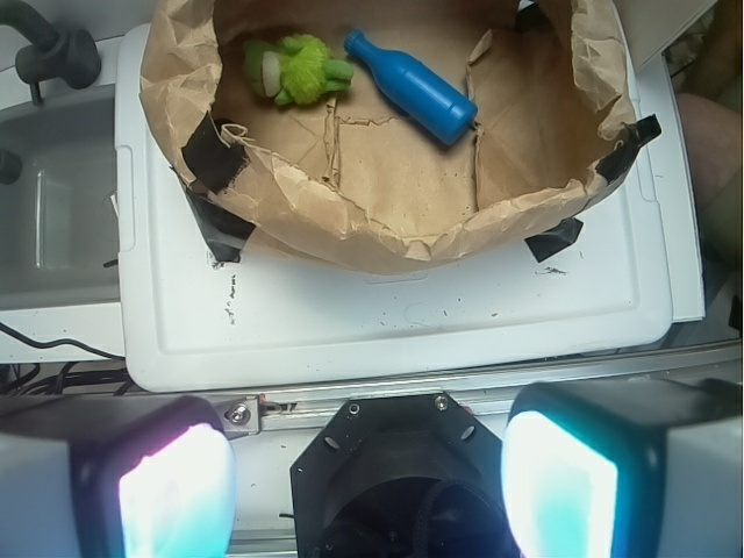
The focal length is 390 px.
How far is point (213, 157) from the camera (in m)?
0.17
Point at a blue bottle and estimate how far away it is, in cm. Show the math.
Pixel: (407, 81)
Edges: (392, 101), (421, 64)
Size in pixels = √((421 - 392)² + (101 - 64)²) = 47 px
True size ≈ 3.2 cm
Depth = focal length × true size / size in pixels = 390 × 3.2 / 47 = 26.6 cm
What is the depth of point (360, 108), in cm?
29.1
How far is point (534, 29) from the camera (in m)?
0.27
